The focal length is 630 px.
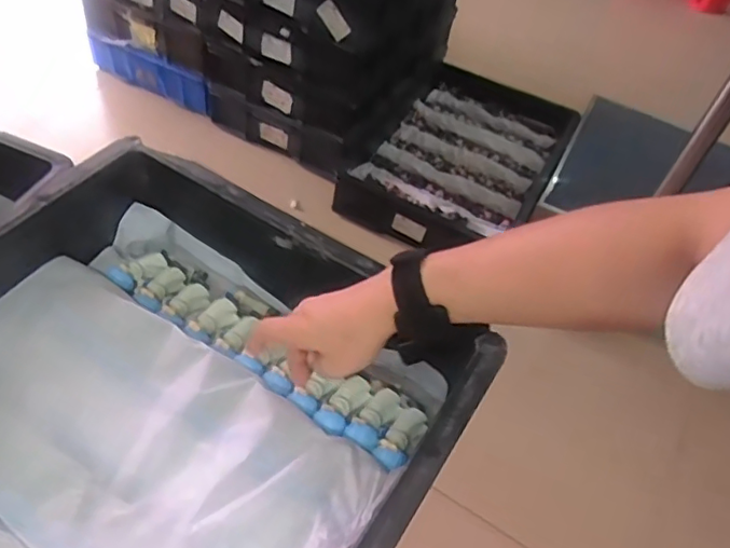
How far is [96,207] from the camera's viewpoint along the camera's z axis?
618 mm

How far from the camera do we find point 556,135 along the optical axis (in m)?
1.57

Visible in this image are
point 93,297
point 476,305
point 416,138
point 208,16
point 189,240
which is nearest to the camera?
point 476,305

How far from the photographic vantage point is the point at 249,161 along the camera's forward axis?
5.003 ft

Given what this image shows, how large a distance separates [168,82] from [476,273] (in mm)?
1374

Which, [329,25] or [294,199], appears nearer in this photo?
[329,25]

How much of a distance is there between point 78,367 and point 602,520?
842 mm

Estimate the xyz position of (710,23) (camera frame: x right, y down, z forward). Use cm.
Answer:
(122.6, -89.5, 234.3)

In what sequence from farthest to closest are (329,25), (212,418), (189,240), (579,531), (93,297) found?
(329,25) > (579,531) > (189,240) > (93,297) > (212,418)

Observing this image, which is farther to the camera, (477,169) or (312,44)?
(477,169)

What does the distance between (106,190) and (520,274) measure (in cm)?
43.2

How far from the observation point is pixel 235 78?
4.723 ft

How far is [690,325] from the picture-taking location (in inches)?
10.49

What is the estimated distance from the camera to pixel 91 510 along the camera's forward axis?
1.379ft

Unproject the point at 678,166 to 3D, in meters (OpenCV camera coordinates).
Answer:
(0.496, -0.171, 1.039)

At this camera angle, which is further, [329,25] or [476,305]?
[329,25]

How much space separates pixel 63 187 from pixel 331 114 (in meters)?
0.93

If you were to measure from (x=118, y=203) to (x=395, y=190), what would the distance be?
0.82 metres

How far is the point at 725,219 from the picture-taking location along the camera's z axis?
33.5 cm

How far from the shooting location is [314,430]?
1.589ft

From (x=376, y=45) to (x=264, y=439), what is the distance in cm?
109.3

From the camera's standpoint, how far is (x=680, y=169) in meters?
1.04

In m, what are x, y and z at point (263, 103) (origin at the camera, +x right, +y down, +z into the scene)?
(-0.238, -0.400, 1.454)
